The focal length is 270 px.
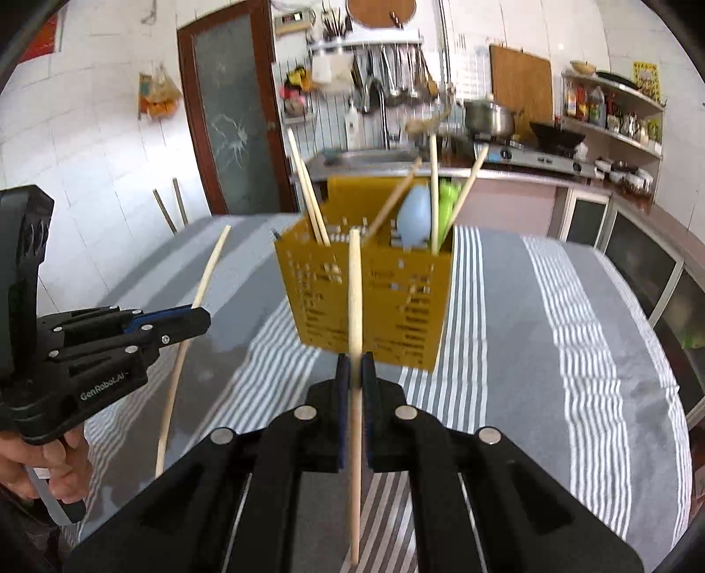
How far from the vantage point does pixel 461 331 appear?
29.0cm

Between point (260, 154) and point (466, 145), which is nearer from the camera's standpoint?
point (466, 145)

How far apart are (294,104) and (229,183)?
0.725 meters

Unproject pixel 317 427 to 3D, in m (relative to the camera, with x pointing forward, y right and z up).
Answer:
(0.076, -0.011, -0.043)

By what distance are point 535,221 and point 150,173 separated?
2.166 m

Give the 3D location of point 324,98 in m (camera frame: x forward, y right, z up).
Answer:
(1.192, -0.157, 1.029)

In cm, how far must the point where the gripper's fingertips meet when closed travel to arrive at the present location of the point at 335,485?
12.8

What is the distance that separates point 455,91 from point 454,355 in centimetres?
142.9

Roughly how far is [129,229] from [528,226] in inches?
82.18

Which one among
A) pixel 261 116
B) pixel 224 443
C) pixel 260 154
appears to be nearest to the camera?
pixel 224 443

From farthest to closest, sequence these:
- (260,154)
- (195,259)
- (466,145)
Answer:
(260,154)
(466,145)
(195,259)

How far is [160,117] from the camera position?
1162 millimetres

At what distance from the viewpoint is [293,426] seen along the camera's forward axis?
0.072 meters

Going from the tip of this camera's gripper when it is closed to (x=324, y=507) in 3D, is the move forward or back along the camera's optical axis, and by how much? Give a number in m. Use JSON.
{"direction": "forward", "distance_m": 0.030}

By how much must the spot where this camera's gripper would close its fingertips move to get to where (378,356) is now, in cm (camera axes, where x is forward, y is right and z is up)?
(13.9, 2.4, -3.1)

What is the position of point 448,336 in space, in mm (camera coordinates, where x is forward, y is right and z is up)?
(287, 106, -52)

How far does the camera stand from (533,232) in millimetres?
1065

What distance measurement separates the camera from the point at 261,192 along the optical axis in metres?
1.575

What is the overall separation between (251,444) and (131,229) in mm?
1681

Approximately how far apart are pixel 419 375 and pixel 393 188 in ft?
0.599

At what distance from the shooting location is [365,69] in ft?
3.423

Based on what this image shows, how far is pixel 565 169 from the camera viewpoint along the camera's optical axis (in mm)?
848

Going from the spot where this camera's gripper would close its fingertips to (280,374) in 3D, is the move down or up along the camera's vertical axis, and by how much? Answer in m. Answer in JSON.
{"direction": "down", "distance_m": 0.053}

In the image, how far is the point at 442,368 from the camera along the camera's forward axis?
0.256 meters

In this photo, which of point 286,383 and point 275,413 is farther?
point 286,383

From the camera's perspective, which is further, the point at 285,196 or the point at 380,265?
the point at 285,196

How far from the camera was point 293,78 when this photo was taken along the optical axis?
964 mm
